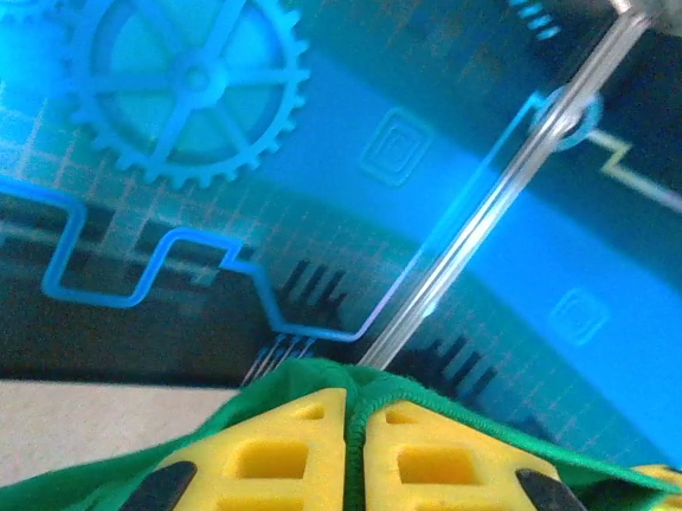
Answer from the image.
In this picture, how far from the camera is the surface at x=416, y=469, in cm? That's 7.2 cm.
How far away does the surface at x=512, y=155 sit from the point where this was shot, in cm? I'd say 88.0 cm.
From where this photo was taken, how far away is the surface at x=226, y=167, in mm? Depth: 628 mm.
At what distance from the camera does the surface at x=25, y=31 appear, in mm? Approximately 445 mm.
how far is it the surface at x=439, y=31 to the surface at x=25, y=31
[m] 0.506 m or so.
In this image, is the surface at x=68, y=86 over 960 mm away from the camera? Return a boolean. False
